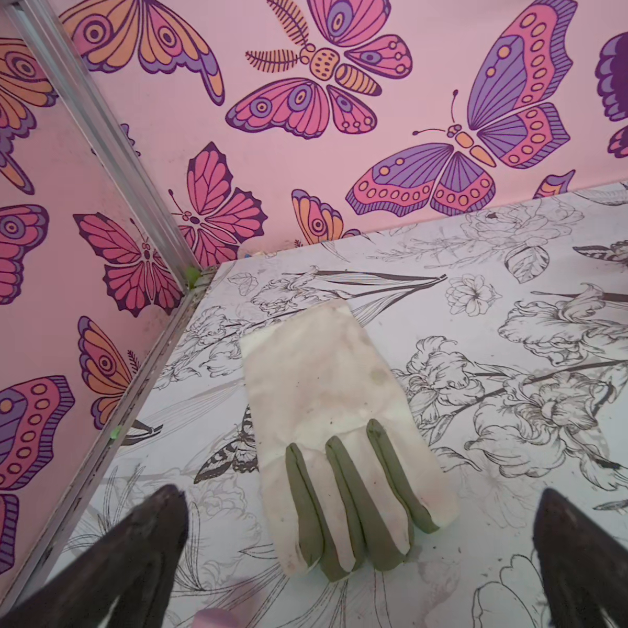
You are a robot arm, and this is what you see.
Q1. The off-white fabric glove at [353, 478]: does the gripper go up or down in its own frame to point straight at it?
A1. down

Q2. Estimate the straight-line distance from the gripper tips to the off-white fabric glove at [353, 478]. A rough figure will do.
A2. around 16cm

